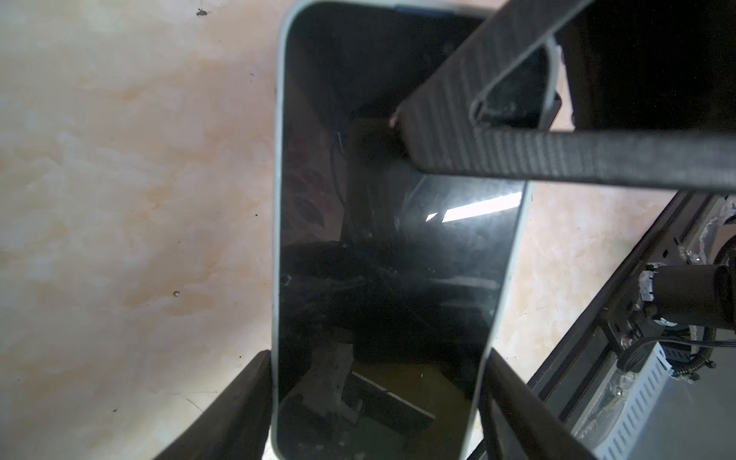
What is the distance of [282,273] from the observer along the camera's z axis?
0.08 metres

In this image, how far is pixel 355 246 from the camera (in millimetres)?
76

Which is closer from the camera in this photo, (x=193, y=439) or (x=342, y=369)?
(x=193, y=439)

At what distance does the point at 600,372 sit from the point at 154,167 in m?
0.46

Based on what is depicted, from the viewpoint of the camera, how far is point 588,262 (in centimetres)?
30.7

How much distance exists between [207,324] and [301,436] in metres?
0.12

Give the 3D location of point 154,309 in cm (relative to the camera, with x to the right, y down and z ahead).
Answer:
(-14.1, 5.5, 16.6)

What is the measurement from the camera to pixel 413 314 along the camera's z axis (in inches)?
3.17

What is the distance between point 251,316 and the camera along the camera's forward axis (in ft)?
0.60

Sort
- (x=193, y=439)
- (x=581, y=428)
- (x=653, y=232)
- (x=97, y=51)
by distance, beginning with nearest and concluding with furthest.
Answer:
(x=193, y=439) < (x=97, y=51) < (x=581, y=428) < (x=653, y=232)

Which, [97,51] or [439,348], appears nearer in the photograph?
[439,348]

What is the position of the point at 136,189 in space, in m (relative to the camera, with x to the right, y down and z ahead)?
(-0.160, -0.019, 0.174)

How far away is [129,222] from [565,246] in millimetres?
408

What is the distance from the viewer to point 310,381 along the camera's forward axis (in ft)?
0.28

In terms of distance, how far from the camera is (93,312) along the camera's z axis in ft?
0.51

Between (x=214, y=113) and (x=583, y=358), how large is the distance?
0.42 m

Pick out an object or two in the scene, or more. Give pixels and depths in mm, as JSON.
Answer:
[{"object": "dark strap", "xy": [558, 155], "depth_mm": 53}]

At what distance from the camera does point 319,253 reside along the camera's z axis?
0.251ft
